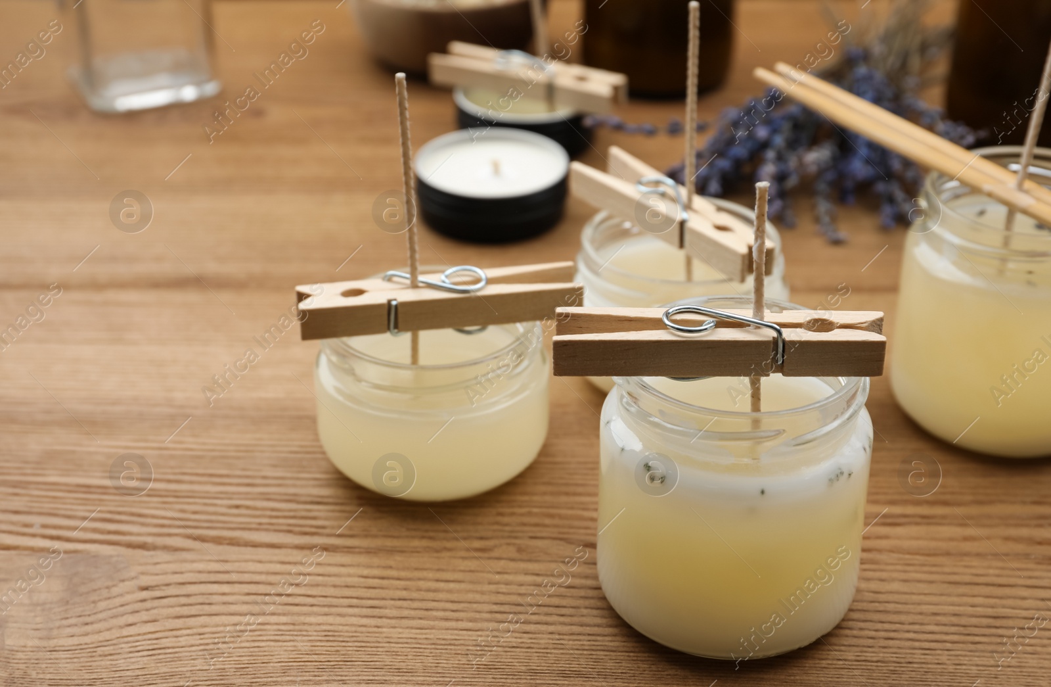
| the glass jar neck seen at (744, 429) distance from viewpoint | 0.35 metres. |
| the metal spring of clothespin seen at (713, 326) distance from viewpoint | 0.35 metres. |
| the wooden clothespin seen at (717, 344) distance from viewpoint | 0.34 metres. |
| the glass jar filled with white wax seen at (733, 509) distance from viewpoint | 0.34 metres. |
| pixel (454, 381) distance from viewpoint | 0.41 metres. |
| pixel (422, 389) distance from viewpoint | 0.40 metres. |
